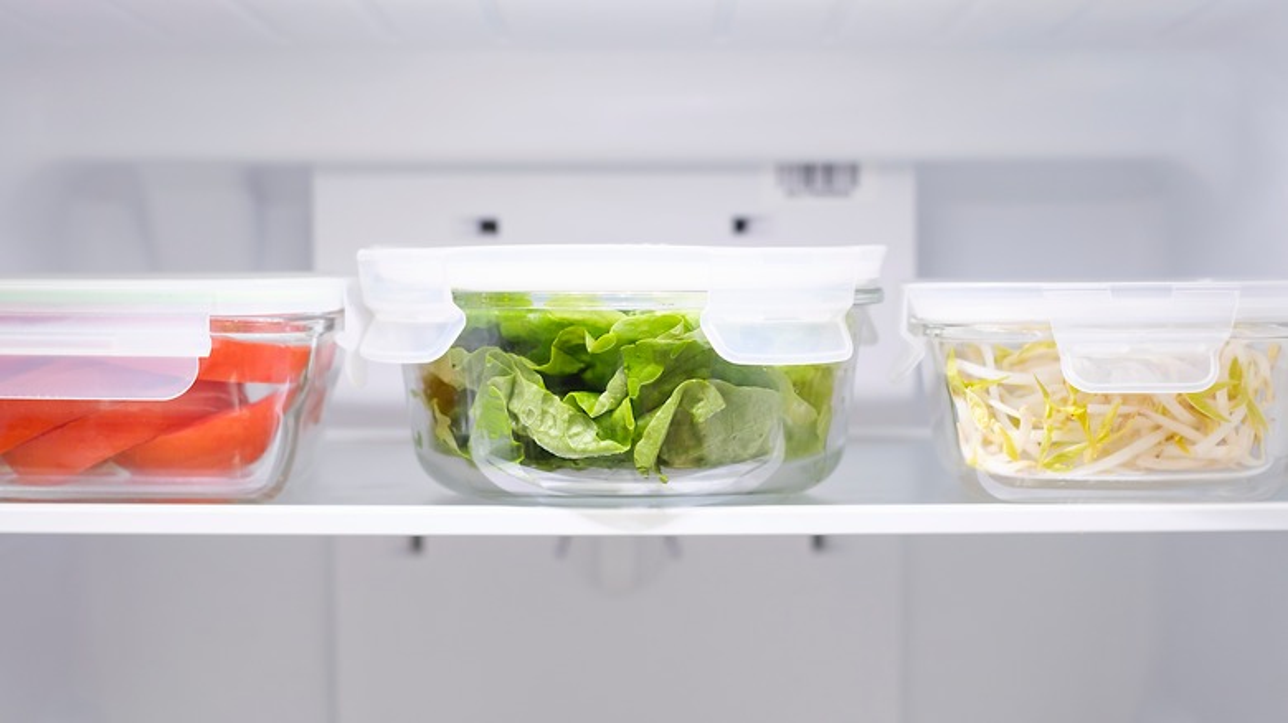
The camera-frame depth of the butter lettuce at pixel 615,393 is 55.5 centimeters.
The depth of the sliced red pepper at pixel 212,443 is 58.5 centimeters.
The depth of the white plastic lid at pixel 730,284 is 55.6 centimeters.
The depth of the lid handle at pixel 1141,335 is 57.1 centimeters.
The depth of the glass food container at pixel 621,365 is 55.9 centimeters.
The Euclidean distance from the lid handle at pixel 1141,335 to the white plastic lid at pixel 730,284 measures 13.2 centimeters.
